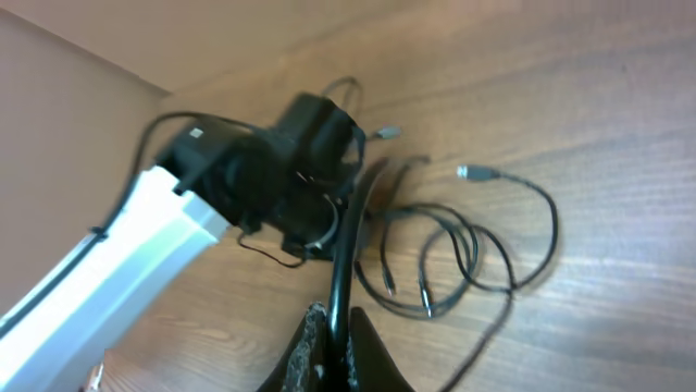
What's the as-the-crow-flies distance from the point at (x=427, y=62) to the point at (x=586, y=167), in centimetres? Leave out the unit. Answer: 24.7
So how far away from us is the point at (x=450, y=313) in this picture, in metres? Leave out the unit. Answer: 0.400
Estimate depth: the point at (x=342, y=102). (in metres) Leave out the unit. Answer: 0.578
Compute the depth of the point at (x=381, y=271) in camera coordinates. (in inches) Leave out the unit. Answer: 18.3
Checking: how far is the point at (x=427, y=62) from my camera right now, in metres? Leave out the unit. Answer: 0.494
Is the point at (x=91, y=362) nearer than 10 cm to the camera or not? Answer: No.
